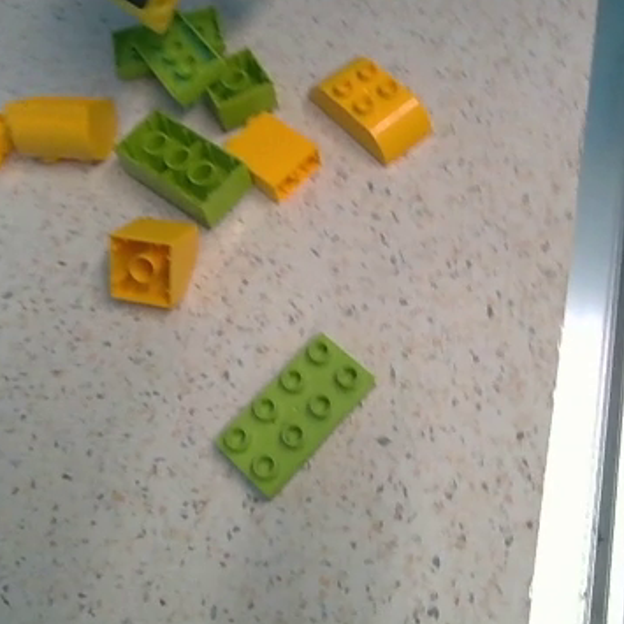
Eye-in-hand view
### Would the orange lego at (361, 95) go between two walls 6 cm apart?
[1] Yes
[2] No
[1]

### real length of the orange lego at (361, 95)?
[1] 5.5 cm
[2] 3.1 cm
[1]

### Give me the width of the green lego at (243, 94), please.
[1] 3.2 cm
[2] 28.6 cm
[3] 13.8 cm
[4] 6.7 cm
[1]

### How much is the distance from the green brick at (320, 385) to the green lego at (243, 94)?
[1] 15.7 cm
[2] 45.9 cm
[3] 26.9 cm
[1]

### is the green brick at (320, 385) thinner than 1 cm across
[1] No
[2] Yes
[1]

